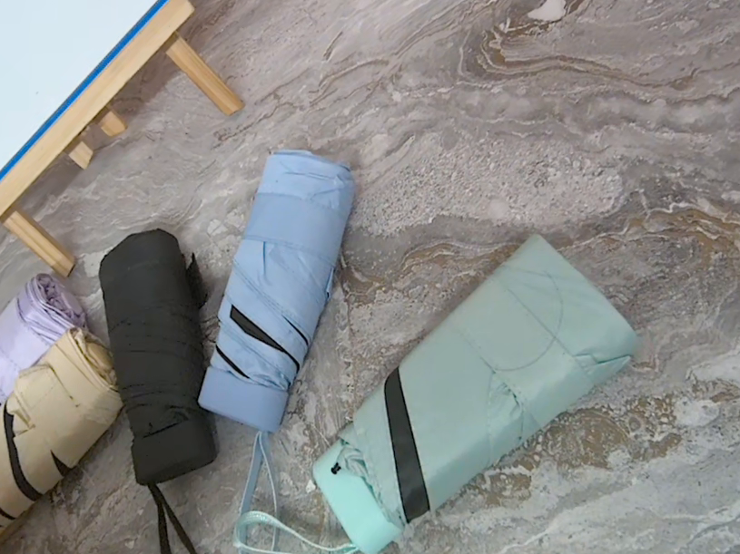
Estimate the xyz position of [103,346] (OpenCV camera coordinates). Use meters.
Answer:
(-0.187, 0.046, 0.407)

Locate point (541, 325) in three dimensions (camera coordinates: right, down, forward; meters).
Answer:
(0.078, 0.022, 0.291)

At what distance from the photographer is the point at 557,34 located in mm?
386

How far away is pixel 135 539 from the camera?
0.372 m

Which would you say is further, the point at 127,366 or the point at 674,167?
the point at 127,366

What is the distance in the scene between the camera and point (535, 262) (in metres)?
0.301

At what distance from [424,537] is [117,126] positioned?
0.331 metres

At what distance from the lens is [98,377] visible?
1.242 feet

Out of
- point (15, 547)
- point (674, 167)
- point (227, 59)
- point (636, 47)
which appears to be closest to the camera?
point (674, 167)

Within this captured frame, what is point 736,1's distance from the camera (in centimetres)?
35.5

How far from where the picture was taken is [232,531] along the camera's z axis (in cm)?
35.1

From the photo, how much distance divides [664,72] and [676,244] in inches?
3.79

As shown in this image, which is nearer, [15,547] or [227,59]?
[15,547]

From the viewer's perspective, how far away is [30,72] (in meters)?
0.381

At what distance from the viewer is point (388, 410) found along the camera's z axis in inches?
11.89

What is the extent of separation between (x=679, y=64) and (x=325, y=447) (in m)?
0.279

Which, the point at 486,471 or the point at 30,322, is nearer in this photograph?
the point at 486,471

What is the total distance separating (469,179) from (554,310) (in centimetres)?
11.1

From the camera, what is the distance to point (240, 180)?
0.438m

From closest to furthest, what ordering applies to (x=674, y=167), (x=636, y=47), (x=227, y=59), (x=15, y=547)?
(x=674, y=167) < (x=636, y=47) < (x=15, y=547) < (x=227, y=59)

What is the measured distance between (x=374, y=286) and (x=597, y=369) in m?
0.137

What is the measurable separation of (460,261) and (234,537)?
199 millimetres

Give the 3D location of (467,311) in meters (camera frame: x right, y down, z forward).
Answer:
(0.046, 0.016, 0.306)
